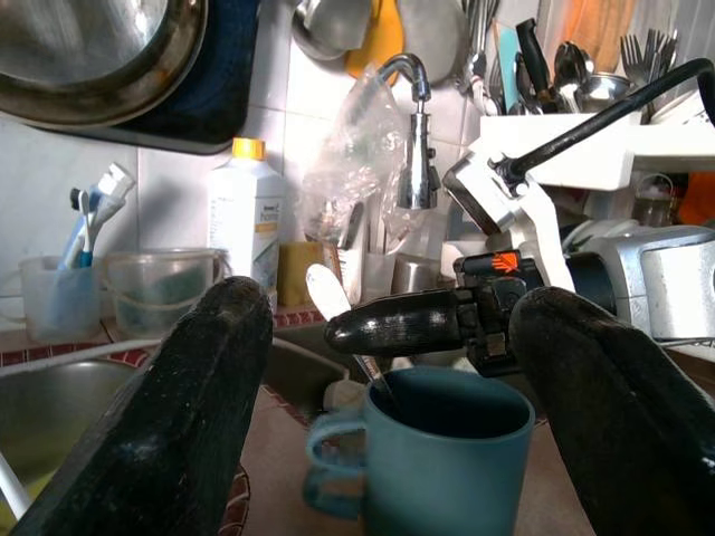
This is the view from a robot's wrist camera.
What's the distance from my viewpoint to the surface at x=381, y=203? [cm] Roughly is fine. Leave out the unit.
62
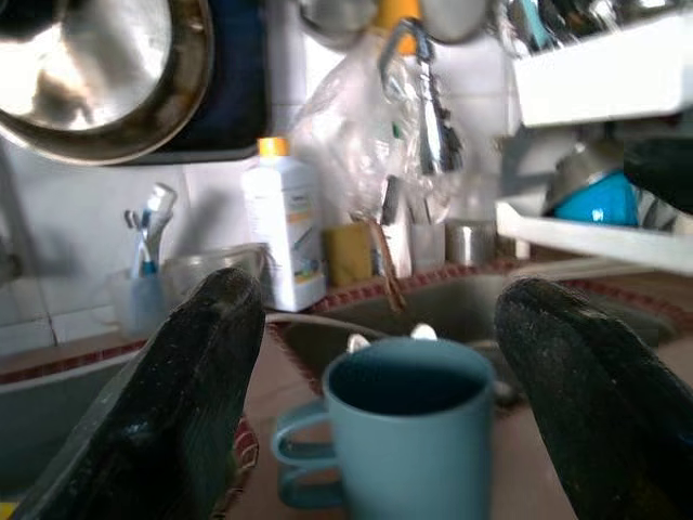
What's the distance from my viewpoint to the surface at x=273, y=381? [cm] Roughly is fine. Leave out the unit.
41
